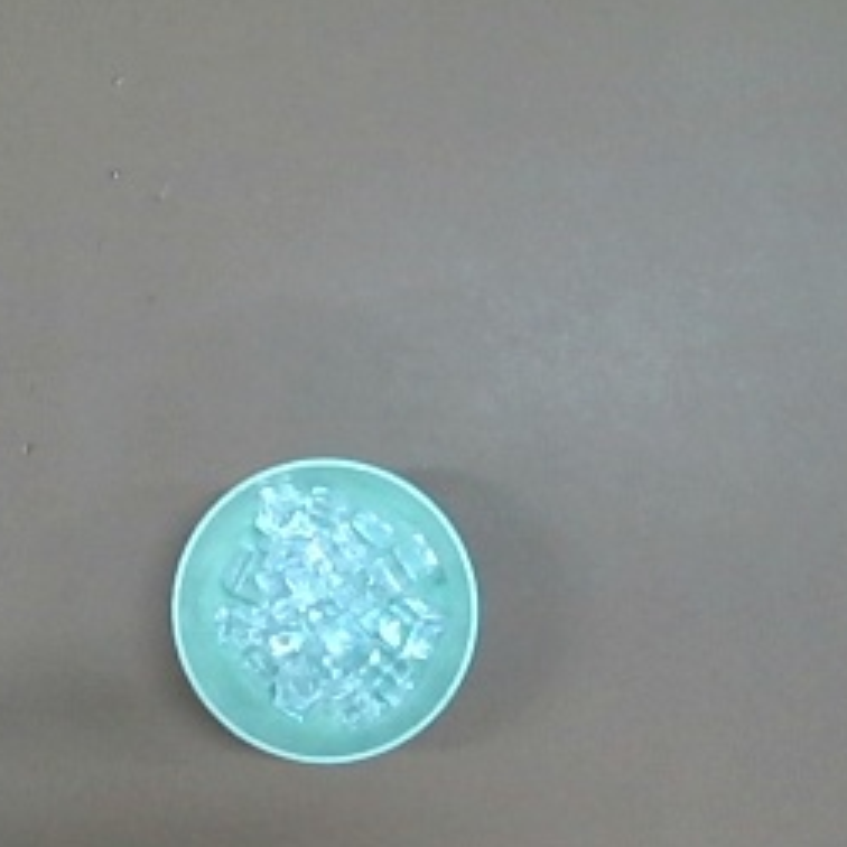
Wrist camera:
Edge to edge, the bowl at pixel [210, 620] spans 138 mm.
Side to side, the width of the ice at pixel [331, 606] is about 102 mm.
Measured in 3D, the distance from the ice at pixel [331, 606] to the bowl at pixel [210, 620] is 56 mm.
